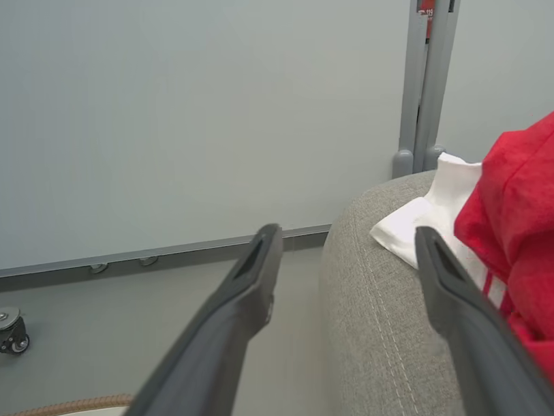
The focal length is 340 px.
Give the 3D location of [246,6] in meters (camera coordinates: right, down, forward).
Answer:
(-0.041, -0.277, 0.467)

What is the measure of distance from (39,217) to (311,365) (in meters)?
0.545

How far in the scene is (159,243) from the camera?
710 millimetres

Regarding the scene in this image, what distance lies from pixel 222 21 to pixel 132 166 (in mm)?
281

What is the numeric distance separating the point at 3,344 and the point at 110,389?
0.690 ft

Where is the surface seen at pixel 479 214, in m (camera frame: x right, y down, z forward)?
(0.108, 0.004, 0.163)

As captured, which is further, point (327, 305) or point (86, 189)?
point (86, 189)

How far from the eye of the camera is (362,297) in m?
0.259

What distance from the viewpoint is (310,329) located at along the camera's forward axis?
23.23 inches

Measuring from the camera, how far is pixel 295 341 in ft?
1.898

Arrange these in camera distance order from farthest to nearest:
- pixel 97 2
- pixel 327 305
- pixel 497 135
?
1. pixel 497 135
2. pixel 97 2
3. pixel 327 305

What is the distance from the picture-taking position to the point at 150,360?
60.3 centimetres

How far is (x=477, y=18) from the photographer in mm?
467

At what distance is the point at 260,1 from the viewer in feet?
1.521

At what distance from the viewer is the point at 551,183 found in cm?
11.2

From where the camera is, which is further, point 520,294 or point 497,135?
point 497,135

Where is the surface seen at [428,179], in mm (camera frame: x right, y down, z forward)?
(158, -30, 328)

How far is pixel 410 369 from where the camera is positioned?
195 millimetres

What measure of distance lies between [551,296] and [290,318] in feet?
1.755

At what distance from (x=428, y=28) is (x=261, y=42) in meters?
0.261

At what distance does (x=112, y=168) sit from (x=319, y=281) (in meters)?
0.428

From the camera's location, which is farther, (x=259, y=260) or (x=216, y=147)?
(x=216, y=147)

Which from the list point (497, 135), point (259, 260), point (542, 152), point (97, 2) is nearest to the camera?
point (259, 260)
